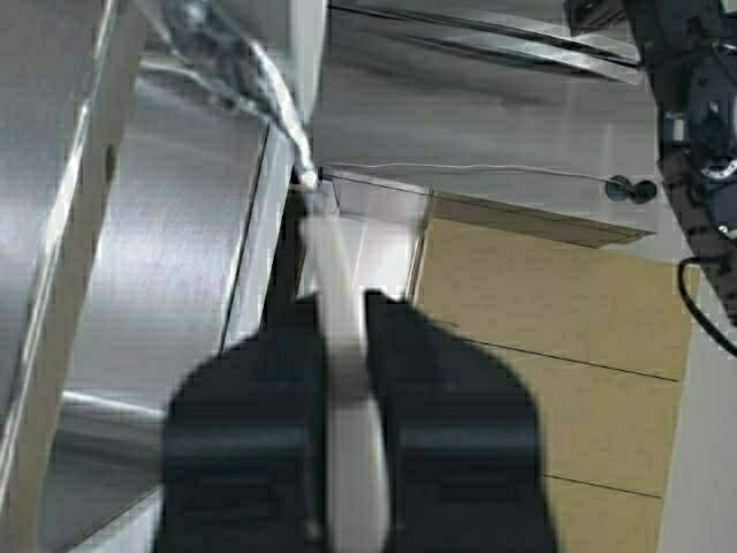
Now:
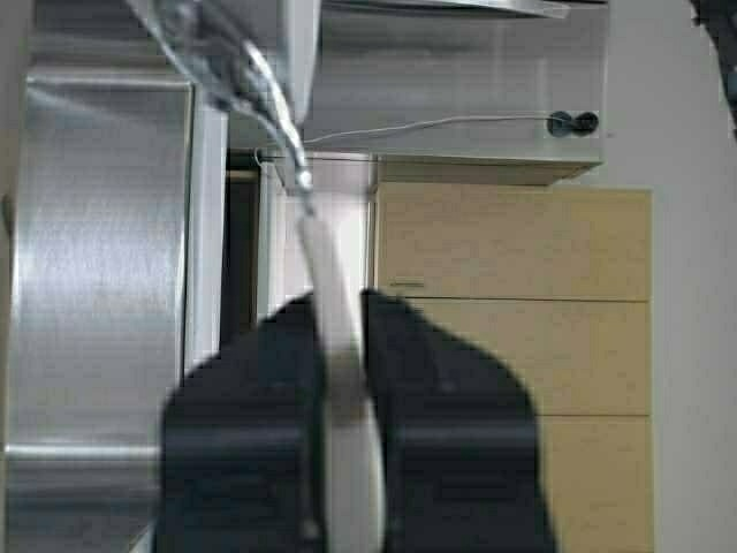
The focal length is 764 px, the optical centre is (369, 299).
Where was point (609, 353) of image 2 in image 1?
[634, 425]
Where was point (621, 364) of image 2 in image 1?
[644, 438]
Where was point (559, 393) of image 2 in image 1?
[577, 457]
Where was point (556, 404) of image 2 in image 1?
[574, 471]
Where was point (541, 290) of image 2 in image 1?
[575, 351]
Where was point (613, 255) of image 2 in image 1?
[652, 327]
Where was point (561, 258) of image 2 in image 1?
[600, 322]
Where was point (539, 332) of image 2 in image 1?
[566, 392]
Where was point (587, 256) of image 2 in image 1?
[627, 324]
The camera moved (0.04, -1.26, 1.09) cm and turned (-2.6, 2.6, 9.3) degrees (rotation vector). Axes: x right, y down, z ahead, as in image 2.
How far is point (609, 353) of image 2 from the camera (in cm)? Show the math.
Match in image 1: (634, 425)
Lens distortion: small
Corrected for the turn = (634, 425) rotated by (2.6, -2.6, -9.3) degrees = (608, 347)
Shift in y = 347 - 353 = -6 px, too small to triangulate
Estimated depth ≈ 183.8 cm
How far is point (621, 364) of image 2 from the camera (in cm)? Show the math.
Match in image 1: (644, 438)
Lens distortion: small
Corrected for the turn = (644, 438) rotated by (2.6, -2.6, -9.3) degrees = (620, 358)
Shift in y = 358 - 364 = -6 px, too small to triangulate
Estimated depth ≈ 184.2 cm
